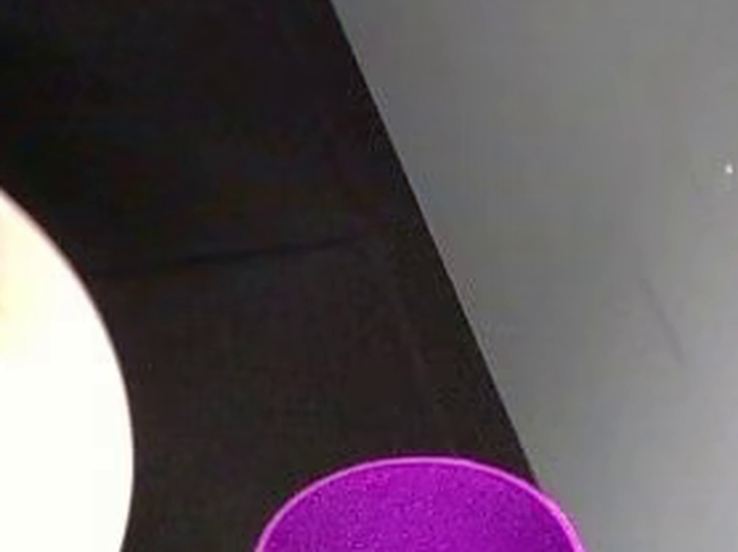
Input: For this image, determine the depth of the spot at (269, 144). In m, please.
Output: Around 0.430 m.
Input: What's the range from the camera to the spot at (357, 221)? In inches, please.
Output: I'd say 17.5 in.
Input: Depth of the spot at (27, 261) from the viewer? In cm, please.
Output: 23.9 cm or so.
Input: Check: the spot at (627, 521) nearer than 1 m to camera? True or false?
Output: True.
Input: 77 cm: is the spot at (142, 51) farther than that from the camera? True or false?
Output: False.
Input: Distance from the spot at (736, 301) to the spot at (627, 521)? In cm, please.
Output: 18.2 cm
